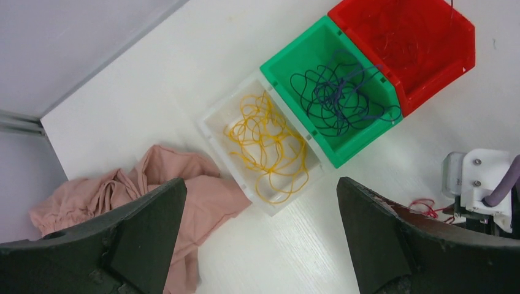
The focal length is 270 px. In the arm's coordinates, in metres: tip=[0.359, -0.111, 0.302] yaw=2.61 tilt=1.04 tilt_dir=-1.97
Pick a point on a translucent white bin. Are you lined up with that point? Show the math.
Translucent white bin: at (222, 116)
Going straight down, the gripper lands at: (300, 183)
Error right in the image ≈ -0.111 m
Error up in the image ≈ 0.103 m
Image right, in the arm's axes = (cos(yaw), sin(yaw)) = (cos(2.61), sin(2.61)) = (-0.862, 0.507)
Image up, in the arm's axes = (-sin(yaw), cos(yaw)) = (-0.507, -0.862)
Move = error right * image right + error up * image up = -0.111 * (-0.862, 0.507) + 0.103 * (-0.507, -0.862) = (0.043, -0.145) m
Target = tip + move = (0.359, -0.111) + (0.043, -0.145) = (0.402, -0.256) m
Distance to move = sqrt(0.043^2 + (-0.145)^2) = 0.151 m
Lined up (within 0.02 m)? 0.151 >= 0.02, so no
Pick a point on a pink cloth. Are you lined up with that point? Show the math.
Pink cloth: at (85, 197)
Going straight down, the gripper lands at: (300, 183)
Error right in the image ≈ -0.320 m
Error up in the image ≈ -0.018 m
Image right, in the arm's axes = (cos(yaw), sin(yaw)) = (cos(2.61), sin(2.61)) = (-0.862, 0.507)
Image up, in the arm's axes = (-sin(yaw), cos(yaw)) = (-0.507, -0.862)
Move = error right * image right + error up * image up = -0.320 * (-0.862, 0.507) + (-0.018) * (-0.507, -0.862) = (0.285, -0.147) m
Target = tip + move = (0.359, -0.111) + (0.285, -0.147) = (0.644, -0.258) m
Distance to move = sqrt(0.285^2 + (-0.147)^2) = 0.321 m
Lined up (within 0.02 m)? 0.321 >= 0.02, so no
